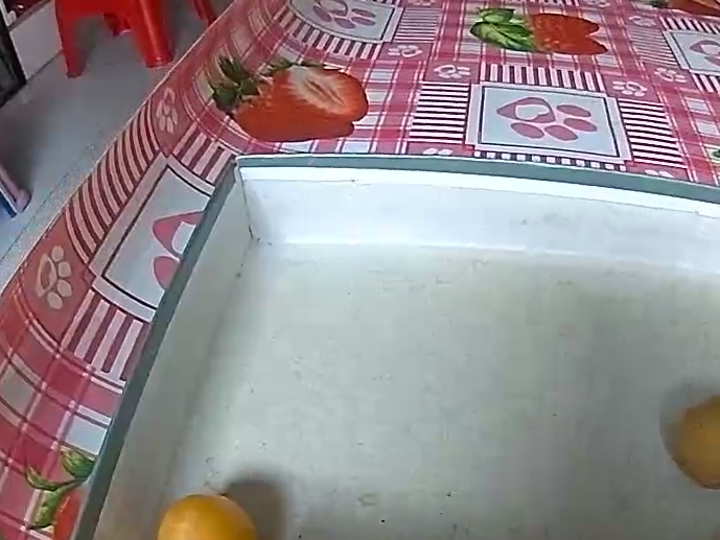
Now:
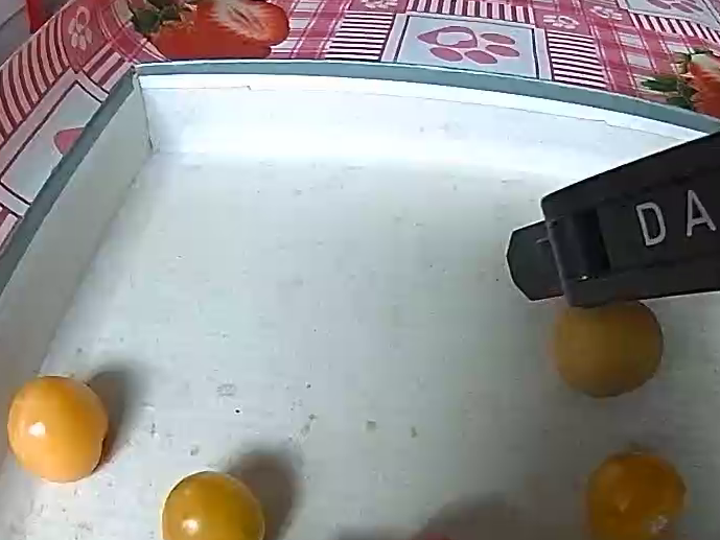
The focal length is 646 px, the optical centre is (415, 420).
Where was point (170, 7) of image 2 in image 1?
[248, 81]
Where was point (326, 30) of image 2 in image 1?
[405, 105]
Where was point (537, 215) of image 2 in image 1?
[642, 309]
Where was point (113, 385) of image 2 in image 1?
[253, 496]
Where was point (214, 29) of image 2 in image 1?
[294, 104]
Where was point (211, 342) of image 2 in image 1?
[348, 450]
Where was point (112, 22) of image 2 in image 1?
[195, 101]
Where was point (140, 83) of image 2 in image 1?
[242, 175]
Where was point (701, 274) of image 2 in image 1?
moved
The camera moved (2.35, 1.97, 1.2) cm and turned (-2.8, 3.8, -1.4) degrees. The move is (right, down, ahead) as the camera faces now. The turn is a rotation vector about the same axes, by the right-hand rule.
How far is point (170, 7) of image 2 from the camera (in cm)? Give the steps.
Match in image 1: (248, 81)
Lens distortion: too large to triangulate
Depth by eye ≈ 24.9 cm
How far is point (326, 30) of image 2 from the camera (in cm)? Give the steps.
Match in image 1: (405, 105)
Lens distortion: too large to triangulate
Depth by eye ≈ 27.3 cm
